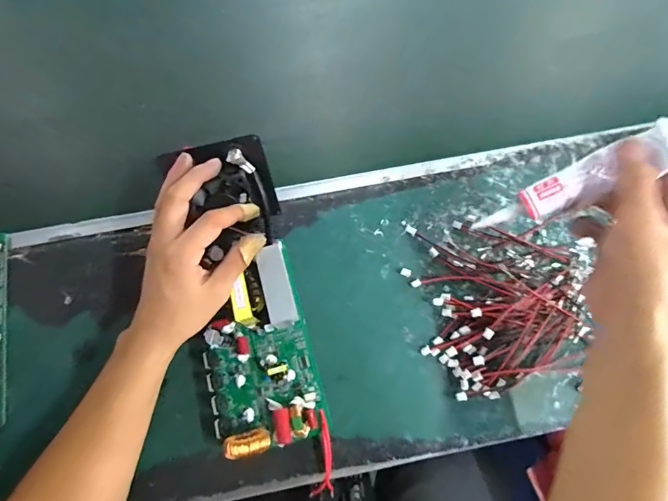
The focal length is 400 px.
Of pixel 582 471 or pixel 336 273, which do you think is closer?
pixel 582 471

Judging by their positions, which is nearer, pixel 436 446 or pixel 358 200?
pixel 436 446

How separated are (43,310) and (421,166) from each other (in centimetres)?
43.2

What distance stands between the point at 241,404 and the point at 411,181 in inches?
11.39

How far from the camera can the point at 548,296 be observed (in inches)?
15.58

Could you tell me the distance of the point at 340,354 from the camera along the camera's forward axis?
40.2cm

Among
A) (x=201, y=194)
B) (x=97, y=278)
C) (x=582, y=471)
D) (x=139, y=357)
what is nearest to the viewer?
(x=582, y=471)

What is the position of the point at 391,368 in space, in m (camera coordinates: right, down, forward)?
(0.056, 0.115, 0.397)

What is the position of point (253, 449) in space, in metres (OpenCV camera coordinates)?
(-0.067, 0.163, 0.332)

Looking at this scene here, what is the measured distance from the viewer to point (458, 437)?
37.8 cm

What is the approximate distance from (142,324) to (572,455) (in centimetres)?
33.7

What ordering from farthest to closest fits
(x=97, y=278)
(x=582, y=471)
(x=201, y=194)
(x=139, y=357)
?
(x=97, y=278)
(x=201, y=194)
(x=139, y=357)
(x=582, y=471)

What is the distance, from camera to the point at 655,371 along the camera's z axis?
25.2 cm

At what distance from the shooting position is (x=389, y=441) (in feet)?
1.234

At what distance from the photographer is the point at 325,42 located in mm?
1157

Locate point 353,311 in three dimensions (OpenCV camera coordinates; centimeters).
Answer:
(2.0, 6.2, 41.4)

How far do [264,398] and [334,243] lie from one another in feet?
0.546

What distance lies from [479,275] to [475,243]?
1.38 inches

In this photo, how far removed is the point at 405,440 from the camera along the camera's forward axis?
0.377 m

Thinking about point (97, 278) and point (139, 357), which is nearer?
point (139, 357)

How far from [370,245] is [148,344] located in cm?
22.9

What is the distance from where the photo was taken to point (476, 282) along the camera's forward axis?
41.3 cm

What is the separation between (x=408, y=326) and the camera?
0.404 m
